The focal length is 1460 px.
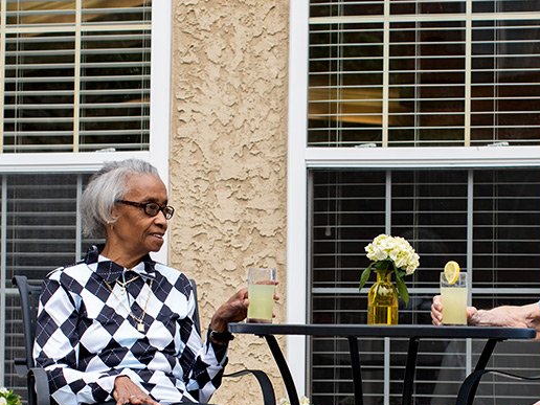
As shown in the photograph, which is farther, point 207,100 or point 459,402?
point 207,100

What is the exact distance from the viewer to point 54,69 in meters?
5.50

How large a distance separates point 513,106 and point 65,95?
1.65 meters

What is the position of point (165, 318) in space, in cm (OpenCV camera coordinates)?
(-27, 30, 380)

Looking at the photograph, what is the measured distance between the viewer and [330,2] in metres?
5.35

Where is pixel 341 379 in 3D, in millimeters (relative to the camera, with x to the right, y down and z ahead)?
(257, 634, 5212)

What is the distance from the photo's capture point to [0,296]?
547cm

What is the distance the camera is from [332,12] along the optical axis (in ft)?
17.6

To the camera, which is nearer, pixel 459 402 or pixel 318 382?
pixel 459 402

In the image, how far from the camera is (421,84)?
5.29 meters

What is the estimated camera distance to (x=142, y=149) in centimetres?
541

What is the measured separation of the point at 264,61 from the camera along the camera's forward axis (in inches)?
211

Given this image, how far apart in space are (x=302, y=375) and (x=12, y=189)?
4.29 feet

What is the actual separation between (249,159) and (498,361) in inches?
45.3

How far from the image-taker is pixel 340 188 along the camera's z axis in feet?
17.3

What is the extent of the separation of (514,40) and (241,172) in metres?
1.08

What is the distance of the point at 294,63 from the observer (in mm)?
5302

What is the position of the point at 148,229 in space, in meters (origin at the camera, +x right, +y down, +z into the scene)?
(-0.32, 0.07, 3.80)

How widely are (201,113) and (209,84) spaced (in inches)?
4.4

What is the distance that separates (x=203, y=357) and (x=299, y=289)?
1.44 m

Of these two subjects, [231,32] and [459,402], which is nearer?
[459,402]
